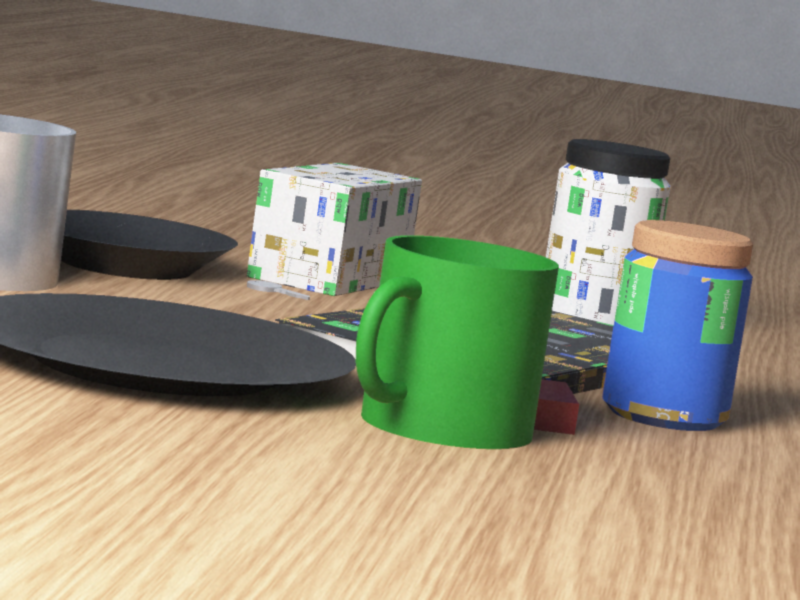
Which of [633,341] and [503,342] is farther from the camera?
[633,341]

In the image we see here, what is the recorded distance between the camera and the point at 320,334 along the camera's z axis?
1.407 metres

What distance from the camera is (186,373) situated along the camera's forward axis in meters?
1.282

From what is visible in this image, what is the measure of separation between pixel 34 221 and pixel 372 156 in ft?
3.392

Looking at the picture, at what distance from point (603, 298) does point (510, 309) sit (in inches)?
14.75

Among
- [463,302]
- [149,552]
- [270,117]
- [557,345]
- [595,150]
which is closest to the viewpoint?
[149,552]

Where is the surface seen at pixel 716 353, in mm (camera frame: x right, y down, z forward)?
(171, 29, 1332)

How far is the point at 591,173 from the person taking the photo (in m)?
1.577

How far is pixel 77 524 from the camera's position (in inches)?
38.73

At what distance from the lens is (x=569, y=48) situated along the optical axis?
4204 mm

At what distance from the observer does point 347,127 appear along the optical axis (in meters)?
2.731

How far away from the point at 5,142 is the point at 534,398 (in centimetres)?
38.6

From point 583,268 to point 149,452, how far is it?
0.524 metres

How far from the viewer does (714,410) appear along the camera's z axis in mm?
1341

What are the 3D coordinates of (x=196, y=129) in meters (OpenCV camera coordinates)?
(-0.205, -0.172, 2.489)

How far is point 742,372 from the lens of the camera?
1.548 m

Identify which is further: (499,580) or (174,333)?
(174,333)
